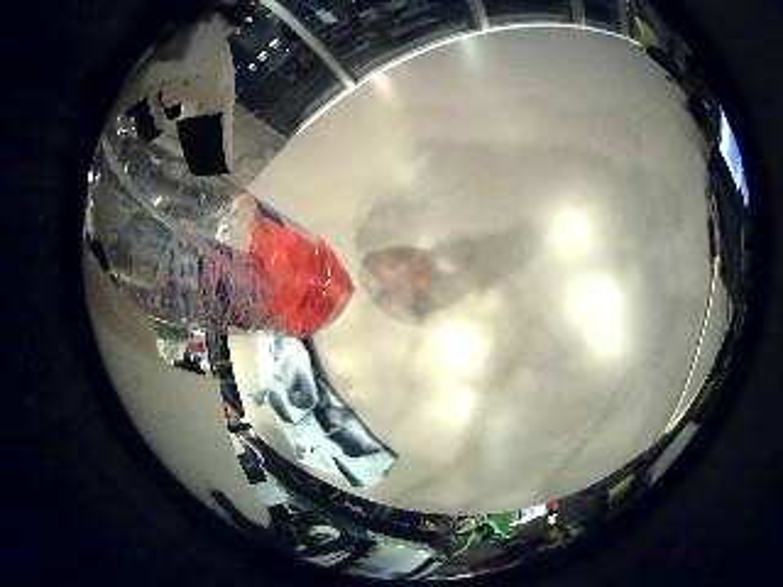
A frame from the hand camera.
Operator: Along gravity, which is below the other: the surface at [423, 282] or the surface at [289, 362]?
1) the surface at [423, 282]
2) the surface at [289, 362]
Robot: 1
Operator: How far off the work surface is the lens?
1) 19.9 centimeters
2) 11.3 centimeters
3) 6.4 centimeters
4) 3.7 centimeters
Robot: 1
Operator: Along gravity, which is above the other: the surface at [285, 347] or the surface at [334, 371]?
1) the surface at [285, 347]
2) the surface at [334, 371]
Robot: 1
